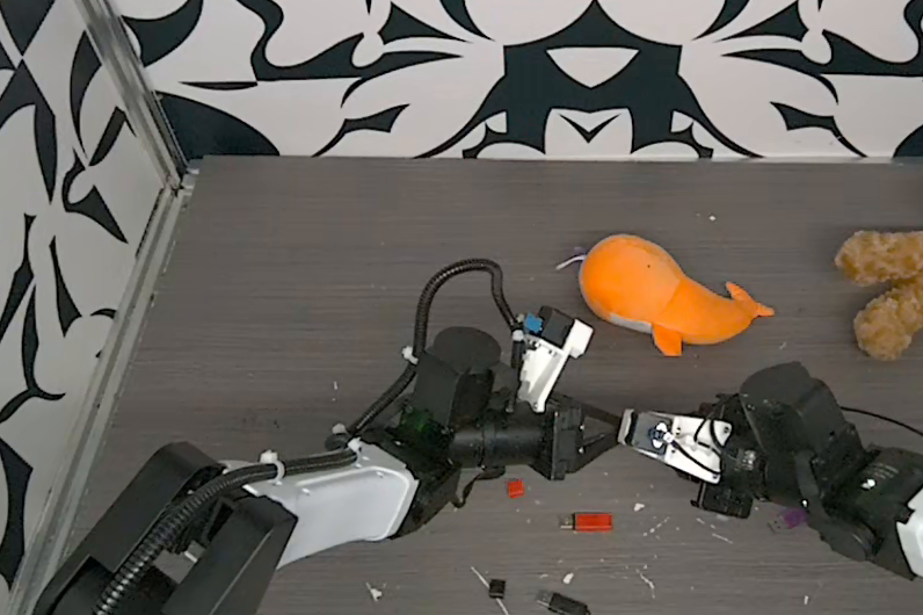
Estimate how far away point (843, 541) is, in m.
0.63
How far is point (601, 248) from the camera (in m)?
1.04
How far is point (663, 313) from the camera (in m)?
1.00
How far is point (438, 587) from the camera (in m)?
0.87
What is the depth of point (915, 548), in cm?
58.6
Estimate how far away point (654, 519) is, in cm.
91.3
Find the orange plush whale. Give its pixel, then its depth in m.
(632, 279), 1.021 m
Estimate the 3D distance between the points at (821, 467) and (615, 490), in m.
0.32
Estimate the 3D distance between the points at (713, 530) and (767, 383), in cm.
29.4
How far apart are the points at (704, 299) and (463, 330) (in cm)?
37.4
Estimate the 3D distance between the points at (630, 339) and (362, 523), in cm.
46.7
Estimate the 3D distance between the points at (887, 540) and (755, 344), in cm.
45.7
